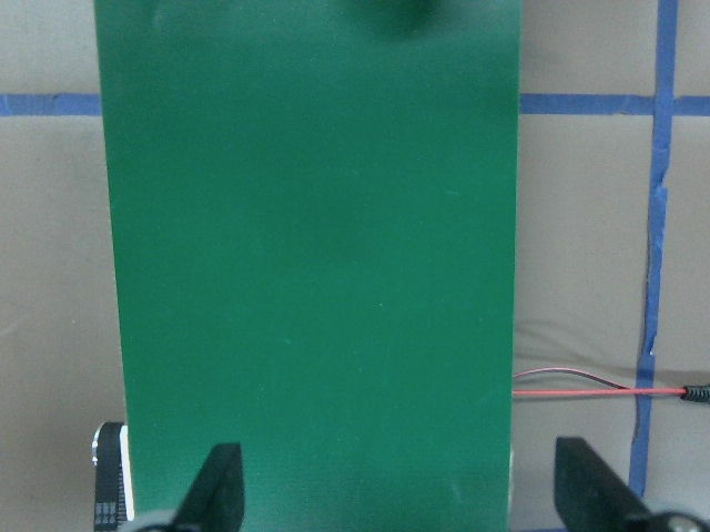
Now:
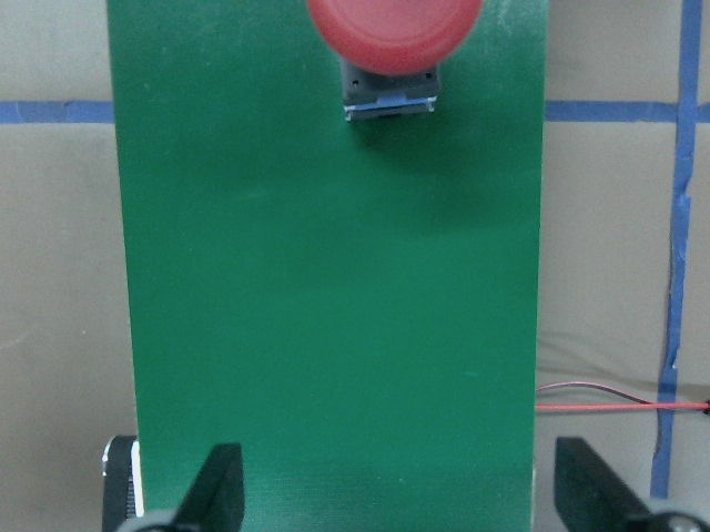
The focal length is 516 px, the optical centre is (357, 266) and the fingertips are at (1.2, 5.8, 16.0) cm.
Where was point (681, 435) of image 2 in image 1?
[659, 421]
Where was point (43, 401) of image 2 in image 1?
[34, 389]
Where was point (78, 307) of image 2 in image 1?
[68, 297]
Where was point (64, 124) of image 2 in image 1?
[53, 117]
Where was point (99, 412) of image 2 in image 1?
[89, 400]
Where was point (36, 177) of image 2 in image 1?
[25, 169]
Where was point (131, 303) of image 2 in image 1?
[120, 291]
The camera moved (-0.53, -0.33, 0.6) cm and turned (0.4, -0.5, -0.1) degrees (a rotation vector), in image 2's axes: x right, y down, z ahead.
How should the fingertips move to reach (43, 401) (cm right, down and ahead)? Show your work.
Match in image 1: (34, 389)
Lens distortion: small
Without the rotation = (34, 389) rotated by (-0.4, 0.5, 0.1) degrees = (39, 392)
Disparity in y = 392 - 401 = -9 px, too small to triangulate
Depth ≈ 26.2 cm
Right of the camera = (x - centre x) × depth / focal length = (43 - 357) × 26.2 / 516 = -15.9 cm
Down from the camera = (y - centre y) × depth / focal length = (401 - 266) × 26.2 / 516 = 6.9 cm
Offset = (right, down, depth) - fingertips = (-15.9, 6.9, 26.2) - (1.2, 5.8, 16.0) = (-17.1, 1.1, 10.2) cm
Between the fingers? no
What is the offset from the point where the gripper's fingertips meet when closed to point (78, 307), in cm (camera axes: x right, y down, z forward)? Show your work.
Match in image 1: (68, 297)
Lens distortion: small
Without the rotation = (68, 297) rotated by (-0.4, 0.5, 0.1) degrees = (74, 300)
Disparity in y = 300 - 307 = -7 px, too small to triangulate
Depth ≈ 25.6 cm
Right of the camera = (x - centre x) × depth / focal length = (78 - 357) × 25.6 / 516 = -13.8 cm
Down from the camera = (y - centre y) × depth / focal length = (307 - 266) × 25.6 / 516 = 2.0 cm
Offset = (right, down, depth) - fingertips = (-13.8, 2.0, 25.6) - (1.2, 5.8, 16.0) = (-15.0, -3.8, 9.6) cm
Between the fingers? no
